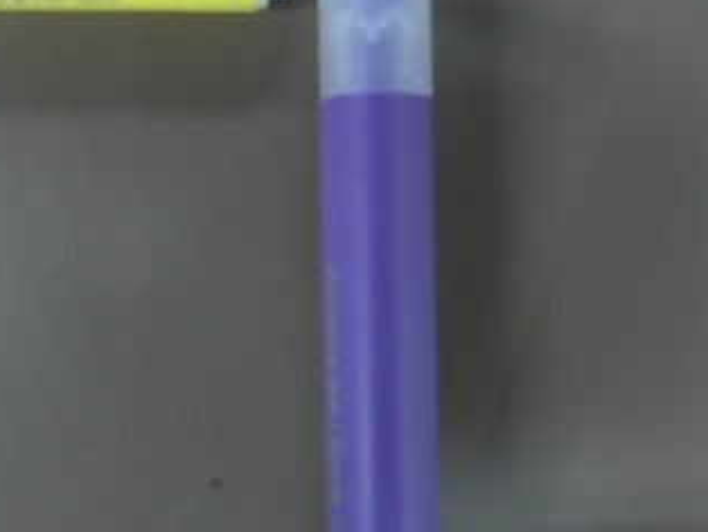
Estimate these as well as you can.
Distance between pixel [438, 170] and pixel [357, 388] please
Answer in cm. about 4.8 cm
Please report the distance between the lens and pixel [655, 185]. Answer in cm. about 17.5 cm
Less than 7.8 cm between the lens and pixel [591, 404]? no
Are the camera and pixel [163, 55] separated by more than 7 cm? yes
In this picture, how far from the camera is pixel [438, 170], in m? about 0.174 m
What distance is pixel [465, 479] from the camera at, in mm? about 176 mm
